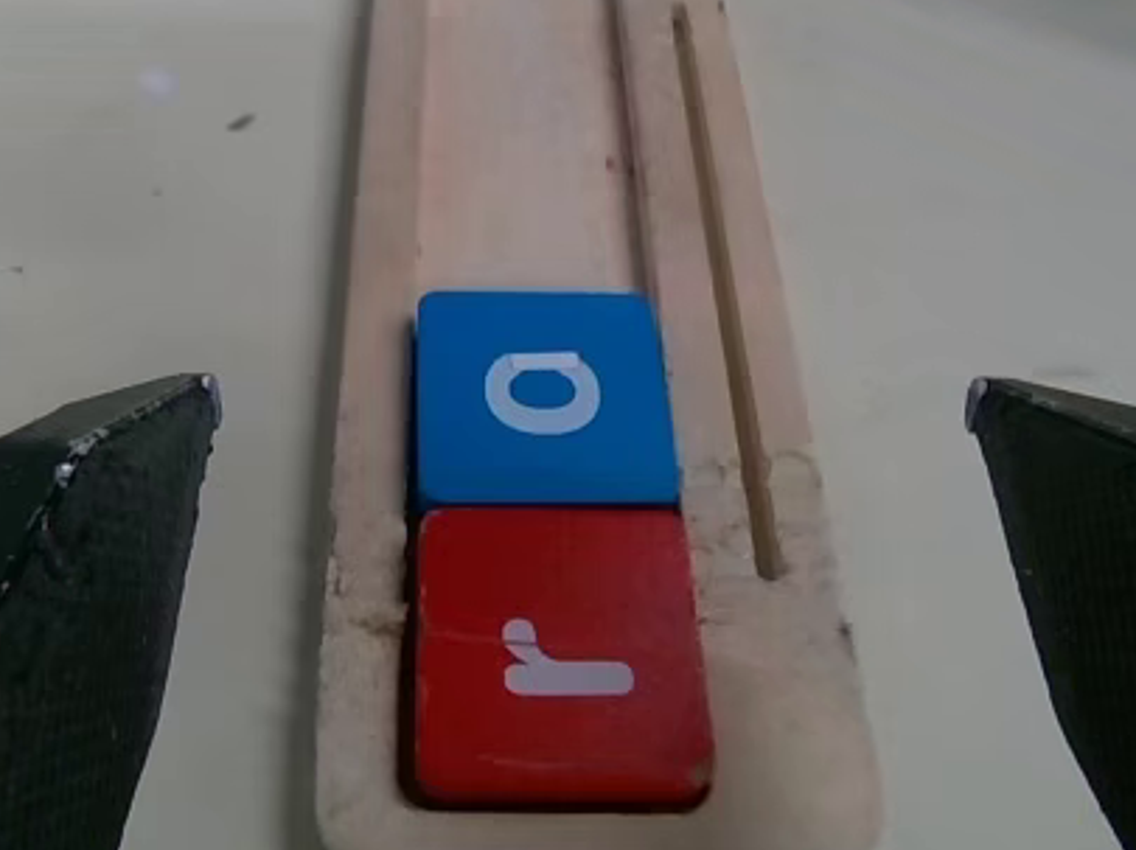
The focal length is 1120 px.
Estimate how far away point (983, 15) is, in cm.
20.5
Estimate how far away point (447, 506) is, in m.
0.127
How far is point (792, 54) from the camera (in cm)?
19.7
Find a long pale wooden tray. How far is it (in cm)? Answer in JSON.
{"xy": [553, 93], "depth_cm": 18.9}
